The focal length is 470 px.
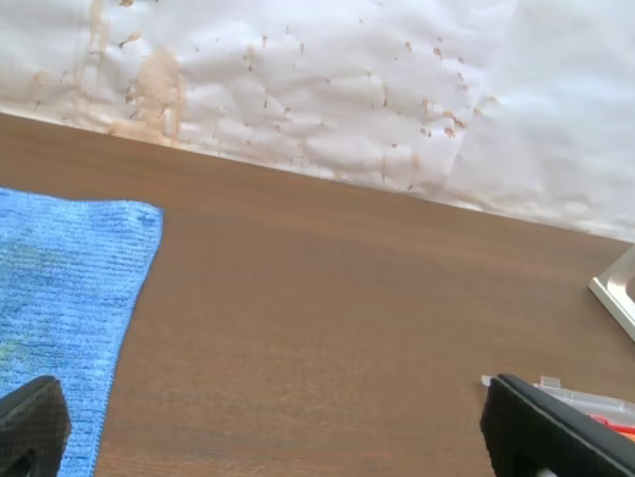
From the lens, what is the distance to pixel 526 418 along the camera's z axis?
0.081 metres

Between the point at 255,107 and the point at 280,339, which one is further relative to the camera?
the point at 255,107

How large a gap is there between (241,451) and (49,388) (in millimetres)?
199

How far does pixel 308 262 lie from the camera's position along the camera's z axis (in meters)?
0.451

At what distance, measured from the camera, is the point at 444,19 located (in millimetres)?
555

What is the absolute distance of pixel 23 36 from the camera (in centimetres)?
51.4

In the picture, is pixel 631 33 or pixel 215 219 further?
pixel 631 33

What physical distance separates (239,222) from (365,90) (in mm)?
241

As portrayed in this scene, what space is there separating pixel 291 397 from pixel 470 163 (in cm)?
45.0

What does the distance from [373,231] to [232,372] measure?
0.277 m

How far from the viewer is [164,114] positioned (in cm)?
57.4

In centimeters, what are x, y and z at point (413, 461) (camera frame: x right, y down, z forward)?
(5.8, 13.7, 29.6)

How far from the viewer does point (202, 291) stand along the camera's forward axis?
0.373m

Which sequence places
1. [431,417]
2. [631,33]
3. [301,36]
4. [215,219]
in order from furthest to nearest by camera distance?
[631,33]
[301,36]
[215,219]
[431,417]

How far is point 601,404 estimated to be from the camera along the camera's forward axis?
1.271 ft

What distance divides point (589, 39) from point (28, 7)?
663 millimetres

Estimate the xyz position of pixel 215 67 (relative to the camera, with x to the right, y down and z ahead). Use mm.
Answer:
(-125, -209, 554)

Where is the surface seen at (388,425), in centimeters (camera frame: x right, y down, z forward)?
(4.5, 12.3, 31.4)

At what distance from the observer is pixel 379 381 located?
0.345m

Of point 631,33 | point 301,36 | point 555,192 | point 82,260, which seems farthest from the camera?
point 555,192

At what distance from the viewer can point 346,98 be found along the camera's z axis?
0.586 metres

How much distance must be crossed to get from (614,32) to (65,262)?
65.2 cm

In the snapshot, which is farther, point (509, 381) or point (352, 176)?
point (352, 176)
